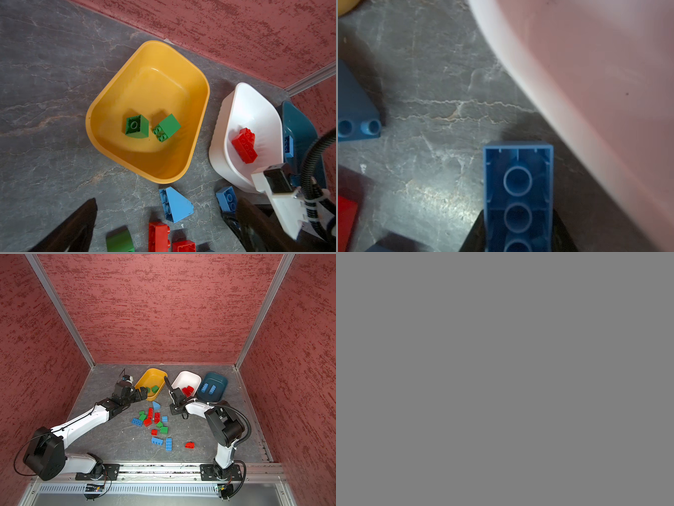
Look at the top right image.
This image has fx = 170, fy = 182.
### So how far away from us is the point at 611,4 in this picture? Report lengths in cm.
Close to 9 cm.

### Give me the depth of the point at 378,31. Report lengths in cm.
Close to 11 cm.

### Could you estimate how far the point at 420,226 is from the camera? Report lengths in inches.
About 4 in.

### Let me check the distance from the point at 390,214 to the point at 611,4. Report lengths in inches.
The distance is about 7 in.

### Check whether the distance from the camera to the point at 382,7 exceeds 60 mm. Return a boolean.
True

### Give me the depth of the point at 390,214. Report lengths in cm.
11 cm or so.

